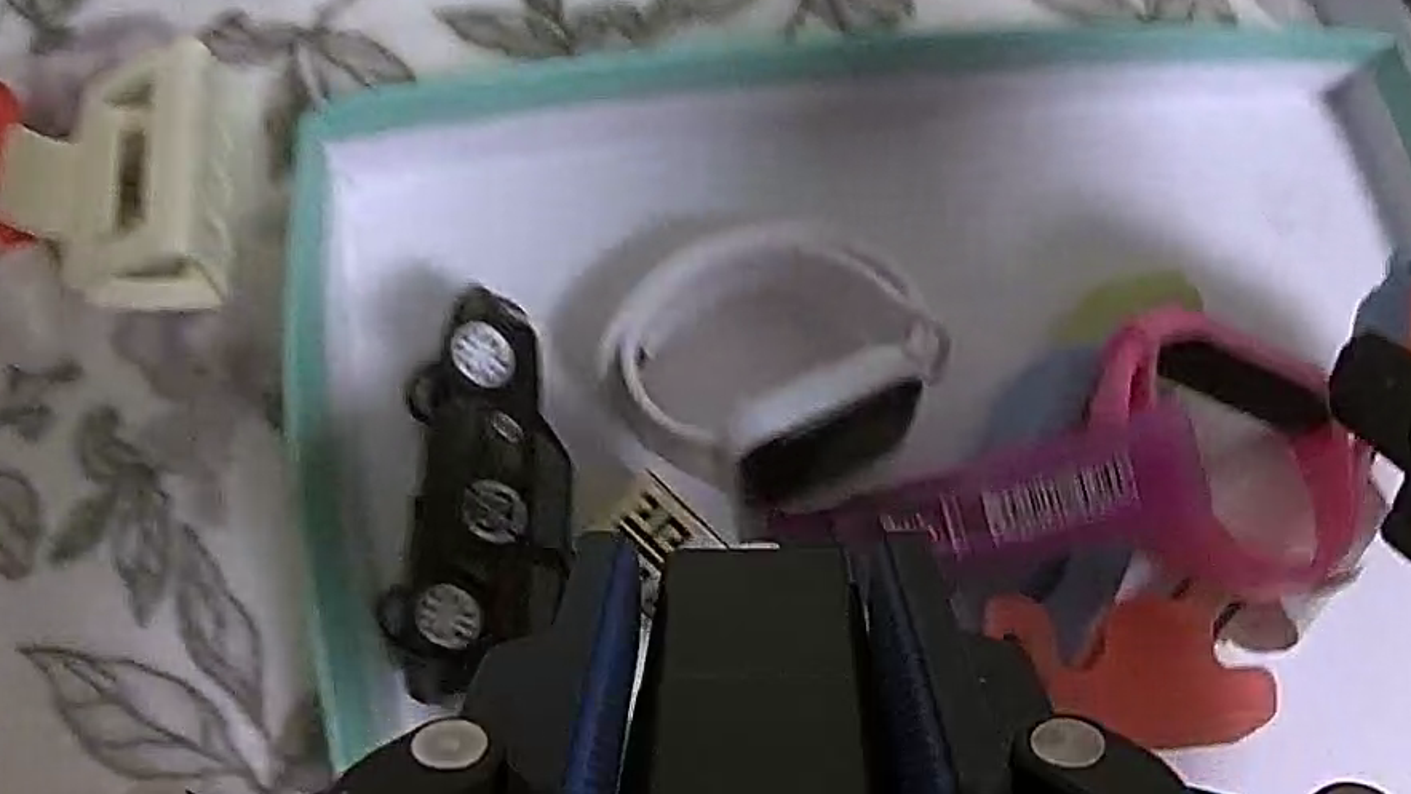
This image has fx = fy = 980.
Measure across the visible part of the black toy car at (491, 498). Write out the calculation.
True size ≈ 2.6 cm
Opposite edges: (419, 489), (571, 510)
Size in pixels = √((571 − 419)² + (510 − 489)²) = 153 px
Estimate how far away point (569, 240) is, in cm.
20.4
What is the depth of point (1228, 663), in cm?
17.9
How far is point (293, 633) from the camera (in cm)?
16.9
